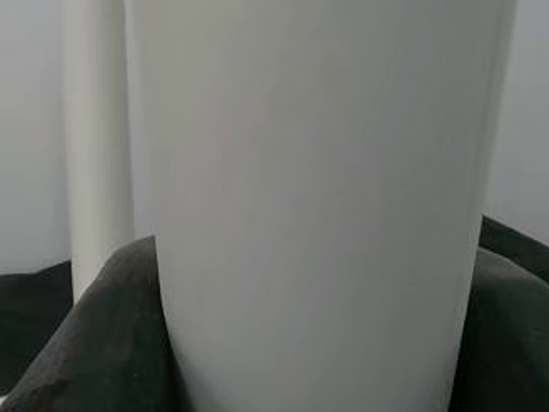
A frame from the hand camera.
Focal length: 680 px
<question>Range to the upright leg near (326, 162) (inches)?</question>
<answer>2.2 inches</answer>
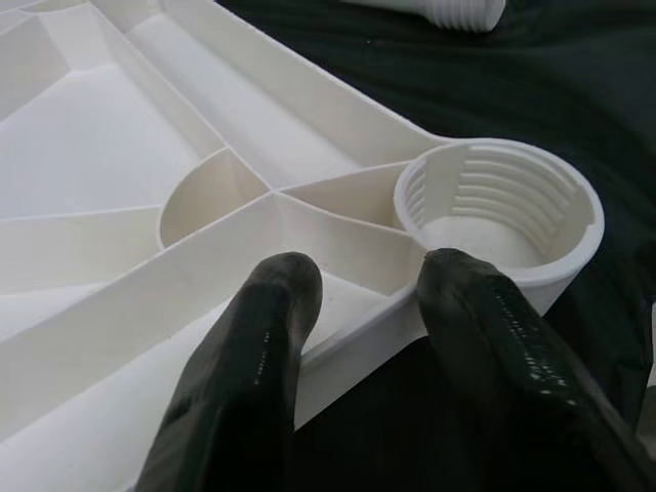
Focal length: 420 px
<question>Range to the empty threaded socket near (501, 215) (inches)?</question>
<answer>5.2 inches</answer>
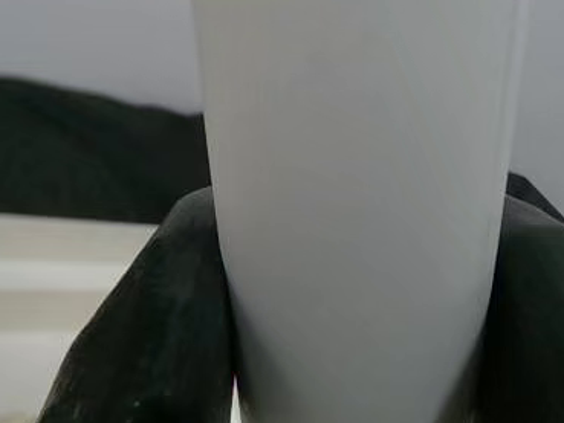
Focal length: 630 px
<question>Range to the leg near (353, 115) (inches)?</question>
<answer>2.3 inches</answer>
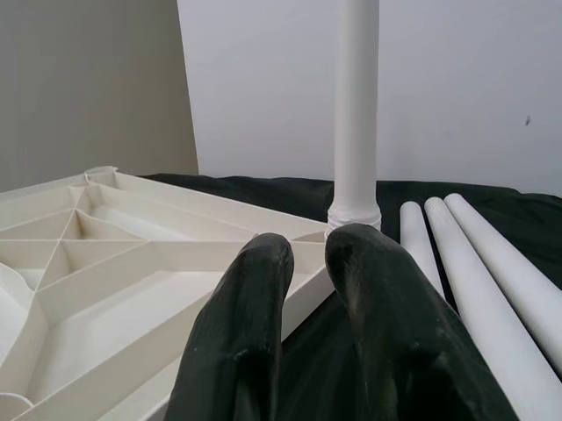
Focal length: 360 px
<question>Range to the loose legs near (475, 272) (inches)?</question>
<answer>9.9 inches</answer>
